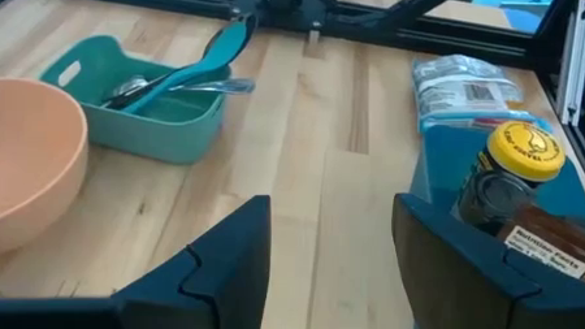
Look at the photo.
Robot: what's my move to the teal spoon seen at (229, 40) in my own frame, on all axes?
left 7.7 cm; up 0.9 cm; forward 30.2 cm
Please report the left/right offset of the teal cutlery tray seen at (169, 134) from the gripper.
left 11.9 cm
How deep is the teal cutlery tray seen at (169, 134) relative to the fingertips, in the gripper's pointing direction?
~23.2 cm
